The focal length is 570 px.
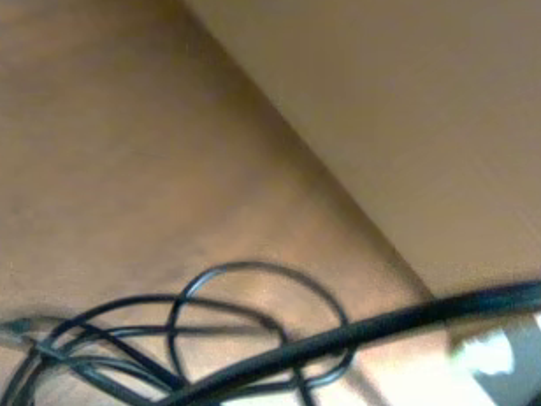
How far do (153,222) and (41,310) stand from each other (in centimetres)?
17.4

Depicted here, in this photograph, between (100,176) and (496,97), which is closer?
(100,176)

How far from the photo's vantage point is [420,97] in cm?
84.8

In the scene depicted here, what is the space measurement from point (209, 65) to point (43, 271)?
1.569 ft

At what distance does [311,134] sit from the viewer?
3.015 ft

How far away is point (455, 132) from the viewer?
84.9cm

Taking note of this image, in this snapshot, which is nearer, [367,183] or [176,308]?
[176,308]

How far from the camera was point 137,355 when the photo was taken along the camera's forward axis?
47.8 centimetres

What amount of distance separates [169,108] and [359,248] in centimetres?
34.8

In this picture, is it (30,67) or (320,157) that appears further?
(320,157)

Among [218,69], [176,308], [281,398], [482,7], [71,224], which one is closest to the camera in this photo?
[71,224]

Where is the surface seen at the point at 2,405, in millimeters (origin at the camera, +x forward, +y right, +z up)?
(368, -188, -142)

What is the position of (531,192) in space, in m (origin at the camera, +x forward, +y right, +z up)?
(0.847, 0.348, 0.012)

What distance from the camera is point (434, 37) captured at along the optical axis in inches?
32.22

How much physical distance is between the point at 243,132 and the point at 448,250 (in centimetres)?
36.5

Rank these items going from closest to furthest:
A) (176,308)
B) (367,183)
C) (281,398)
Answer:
1. (176,308)
2. (281,398)
3. (367,183)

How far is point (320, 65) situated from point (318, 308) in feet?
1.217

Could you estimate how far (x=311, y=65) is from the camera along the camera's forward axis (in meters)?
0.883

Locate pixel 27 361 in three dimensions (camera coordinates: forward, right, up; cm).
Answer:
(39.9, -18.2, -11.9)

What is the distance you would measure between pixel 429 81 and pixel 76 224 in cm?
54.4

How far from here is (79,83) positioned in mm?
614

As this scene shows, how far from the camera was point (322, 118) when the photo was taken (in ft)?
2.969

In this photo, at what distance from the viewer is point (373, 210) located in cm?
93.1
